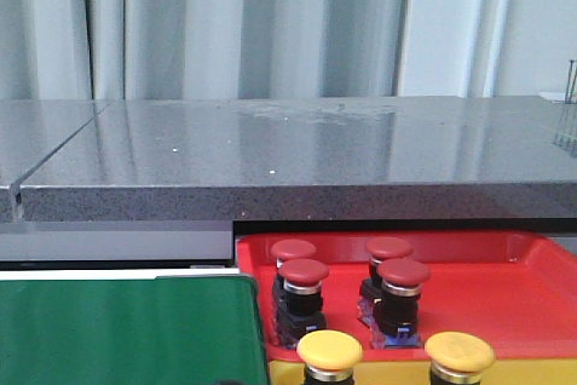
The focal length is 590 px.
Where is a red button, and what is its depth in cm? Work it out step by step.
Position in the image: (304, 273)
Opposite edges: (280, 273), (328, 273)
Span in the image = 328 - 280 = 48 px
Actual span ≈ 3.7 cm
Distance from the camera = focal length * actual span / span in the image = 590 * 3.7 / 48 = 45.5 cm
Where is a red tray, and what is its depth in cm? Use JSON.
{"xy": [511, 288], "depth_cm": 59.1}
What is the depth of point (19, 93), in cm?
122.4
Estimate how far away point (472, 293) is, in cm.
58.1
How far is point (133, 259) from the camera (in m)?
0.653
